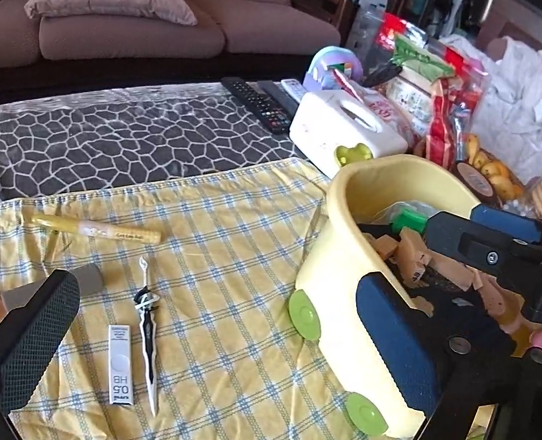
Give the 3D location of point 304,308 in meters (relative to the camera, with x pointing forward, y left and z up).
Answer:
(0.323, -0.035, -0.088)

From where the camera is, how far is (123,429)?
0.701 feet

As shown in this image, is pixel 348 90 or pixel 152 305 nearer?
pixel 152 305

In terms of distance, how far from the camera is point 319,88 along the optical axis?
2.187 feet

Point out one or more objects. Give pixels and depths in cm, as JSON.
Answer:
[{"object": "small black-and-white dagger charm", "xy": [149, 332], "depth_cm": 27.7}, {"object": "lead box", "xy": [119, 364], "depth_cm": 24.5}, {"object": "grey block", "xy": [89, 278], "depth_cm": 26.9}, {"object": "yellow tub", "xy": [349, 262], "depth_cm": 24.1}, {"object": "yellow pen", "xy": [96, 231], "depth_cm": 31.4}, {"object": "white tissue box", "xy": [349, 133], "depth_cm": 46.5}]

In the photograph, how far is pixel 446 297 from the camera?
23.2 centimetres

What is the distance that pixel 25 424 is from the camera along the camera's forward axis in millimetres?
176

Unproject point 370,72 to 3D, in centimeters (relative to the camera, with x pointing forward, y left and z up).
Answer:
(67.8, -23.6, 32.3)

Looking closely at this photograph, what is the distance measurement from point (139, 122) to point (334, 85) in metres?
0.386

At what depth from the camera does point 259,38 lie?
3.666ft

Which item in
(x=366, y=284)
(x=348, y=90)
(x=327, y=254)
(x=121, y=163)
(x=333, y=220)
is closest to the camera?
(x=366, y=284)

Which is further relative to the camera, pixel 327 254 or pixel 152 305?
pixel 152 305

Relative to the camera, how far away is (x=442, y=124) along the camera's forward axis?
1.662 feet

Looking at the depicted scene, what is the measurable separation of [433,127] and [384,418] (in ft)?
1.522

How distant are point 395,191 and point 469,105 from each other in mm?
518

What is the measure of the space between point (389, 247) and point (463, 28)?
3471 millimetres

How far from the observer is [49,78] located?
771 millimetres

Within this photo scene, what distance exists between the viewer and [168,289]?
31.5 cm
